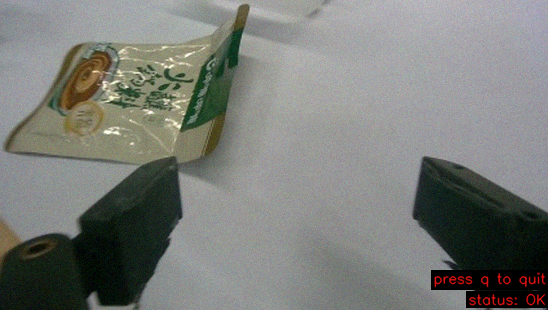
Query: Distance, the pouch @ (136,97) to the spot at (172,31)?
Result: approx. 10.4 centimeters
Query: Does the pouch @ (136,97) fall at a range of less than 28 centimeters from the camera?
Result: yes
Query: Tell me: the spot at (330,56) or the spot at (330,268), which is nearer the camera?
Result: the spot at (330,268)
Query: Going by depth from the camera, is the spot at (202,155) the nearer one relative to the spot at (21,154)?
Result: yes
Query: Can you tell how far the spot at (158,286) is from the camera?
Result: approx. 14.2 centimeters
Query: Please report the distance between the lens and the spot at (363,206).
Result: approx. 15.5 centimeters
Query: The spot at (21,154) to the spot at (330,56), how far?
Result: approx. 24.5 centimeters
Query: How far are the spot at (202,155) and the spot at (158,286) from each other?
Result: approx. 7.1 centimeters
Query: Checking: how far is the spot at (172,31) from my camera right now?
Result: approx. 27.8 centimeters
